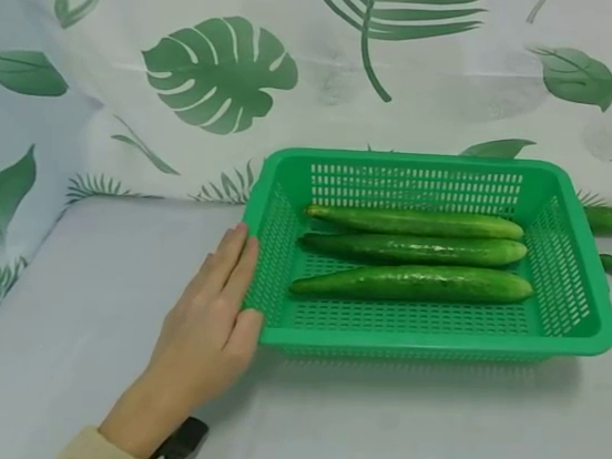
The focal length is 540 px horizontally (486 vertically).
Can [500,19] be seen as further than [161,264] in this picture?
No

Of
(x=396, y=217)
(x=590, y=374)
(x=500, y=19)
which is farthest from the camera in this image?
(x=396, y=217)

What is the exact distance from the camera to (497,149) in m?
0.581

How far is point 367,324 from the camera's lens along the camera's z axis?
576mm

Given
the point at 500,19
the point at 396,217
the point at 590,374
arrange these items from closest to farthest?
the point at 500,19
the point at 590,374
the point at 396,217

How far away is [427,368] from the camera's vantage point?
0.533 meters

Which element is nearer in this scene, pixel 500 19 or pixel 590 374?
pixel 500 19

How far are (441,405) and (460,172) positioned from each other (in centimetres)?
28.1

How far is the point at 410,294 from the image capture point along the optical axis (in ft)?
1.865

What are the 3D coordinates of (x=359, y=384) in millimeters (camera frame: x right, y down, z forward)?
(53, 166, 535)

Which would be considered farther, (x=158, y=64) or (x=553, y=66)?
(x=158, y=64)

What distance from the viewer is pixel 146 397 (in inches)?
17.34

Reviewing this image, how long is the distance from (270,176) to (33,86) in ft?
0.766

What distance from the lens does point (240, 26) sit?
501 millimetres

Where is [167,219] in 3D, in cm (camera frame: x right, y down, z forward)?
(-16.9, -1.6, 71.6)

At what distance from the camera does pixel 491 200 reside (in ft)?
2.077

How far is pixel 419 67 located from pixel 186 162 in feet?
0.948

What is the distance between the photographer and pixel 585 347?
17.33 inches

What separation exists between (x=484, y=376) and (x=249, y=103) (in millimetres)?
392

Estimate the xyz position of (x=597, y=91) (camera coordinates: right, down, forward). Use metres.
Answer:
(0.286, -0.150, 0.478)

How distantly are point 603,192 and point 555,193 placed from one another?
10.2 cm

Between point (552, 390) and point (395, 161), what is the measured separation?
12.28 inches

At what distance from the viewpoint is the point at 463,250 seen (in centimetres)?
57.8
